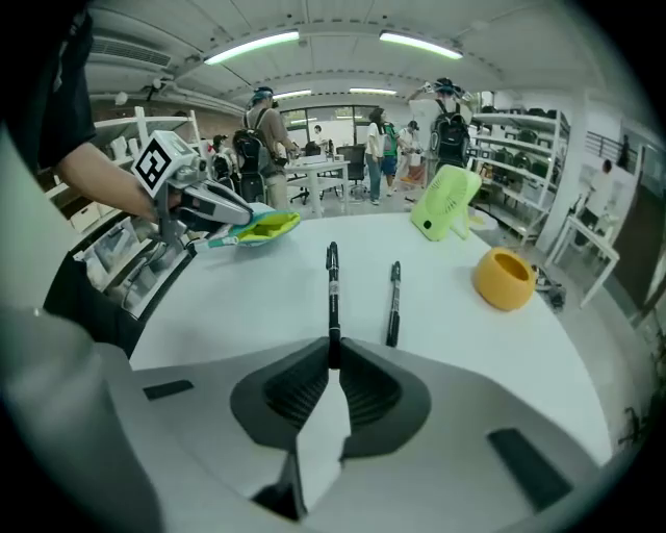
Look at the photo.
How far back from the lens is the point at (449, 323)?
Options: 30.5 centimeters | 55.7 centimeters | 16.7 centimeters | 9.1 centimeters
16.7 centimeters
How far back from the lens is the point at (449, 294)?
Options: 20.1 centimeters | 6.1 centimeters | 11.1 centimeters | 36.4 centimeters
20.1 centimeters
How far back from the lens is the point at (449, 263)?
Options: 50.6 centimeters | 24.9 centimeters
24.9 centimeters
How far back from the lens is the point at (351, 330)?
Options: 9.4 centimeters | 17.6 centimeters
17.6 centimeters
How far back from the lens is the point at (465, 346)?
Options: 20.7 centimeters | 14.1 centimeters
14.1 centimeters
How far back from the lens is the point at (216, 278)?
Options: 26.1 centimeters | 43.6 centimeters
26.1 centimeters
